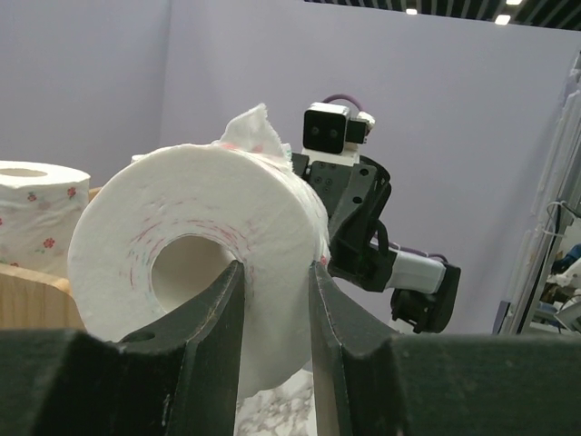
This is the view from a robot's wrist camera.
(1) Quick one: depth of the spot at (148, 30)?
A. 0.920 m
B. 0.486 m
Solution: A
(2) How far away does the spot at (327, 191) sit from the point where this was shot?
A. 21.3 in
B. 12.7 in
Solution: B
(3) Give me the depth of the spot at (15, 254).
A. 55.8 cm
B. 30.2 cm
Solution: B
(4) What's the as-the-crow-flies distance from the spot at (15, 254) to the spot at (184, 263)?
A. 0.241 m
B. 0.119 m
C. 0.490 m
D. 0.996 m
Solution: A
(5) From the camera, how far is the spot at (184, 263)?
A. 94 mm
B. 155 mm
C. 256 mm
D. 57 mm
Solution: B
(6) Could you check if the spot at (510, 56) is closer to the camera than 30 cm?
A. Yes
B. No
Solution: B
